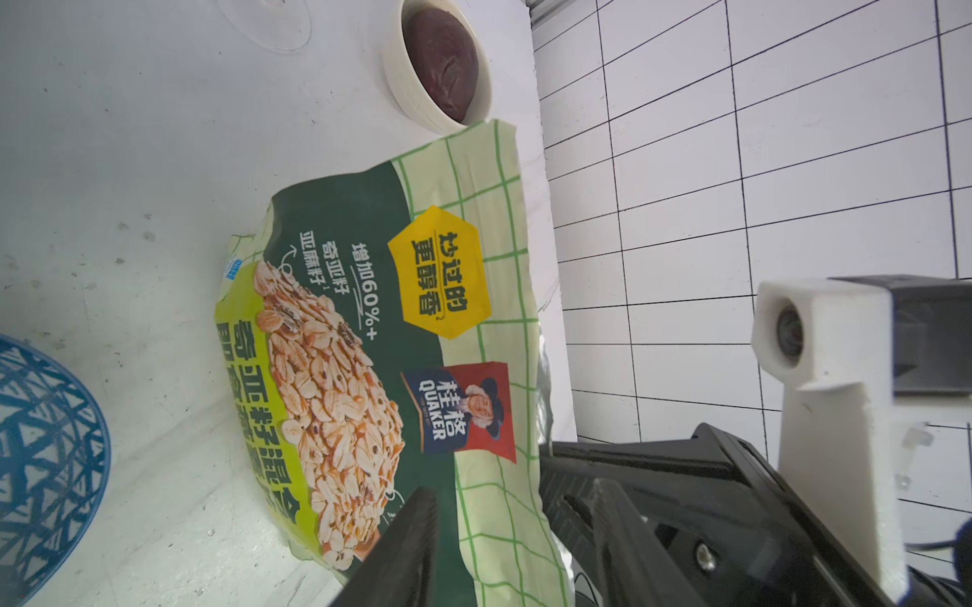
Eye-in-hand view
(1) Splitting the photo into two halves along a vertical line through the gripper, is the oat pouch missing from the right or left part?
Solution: right
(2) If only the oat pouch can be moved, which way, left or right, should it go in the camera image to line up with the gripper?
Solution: right
